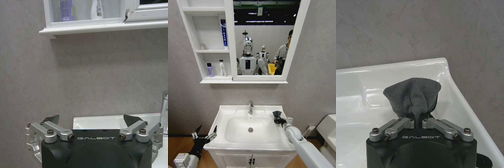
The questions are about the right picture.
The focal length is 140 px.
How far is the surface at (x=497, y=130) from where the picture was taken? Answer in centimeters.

About 58.5 cm.

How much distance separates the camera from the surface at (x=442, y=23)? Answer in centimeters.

About 31.3 cm.

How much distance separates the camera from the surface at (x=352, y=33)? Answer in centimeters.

About 29.1 cm.

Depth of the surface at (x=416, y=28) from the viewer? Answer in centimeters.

About 30.9 cm.

